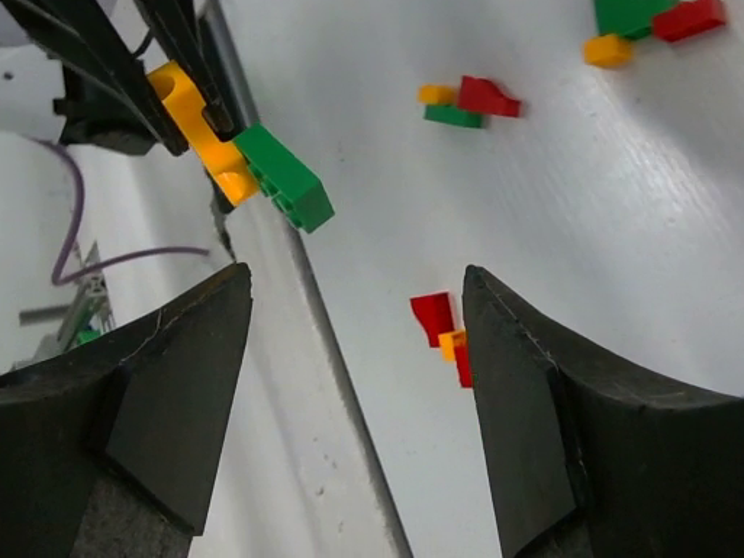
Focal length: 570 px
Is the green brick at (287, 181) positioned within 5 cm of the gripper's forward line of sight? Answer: Yes
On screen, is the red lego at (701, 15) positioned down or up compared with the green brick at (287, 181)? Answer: up
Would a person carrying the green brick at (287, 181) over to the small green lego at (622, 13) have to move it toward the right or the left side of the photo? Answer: right
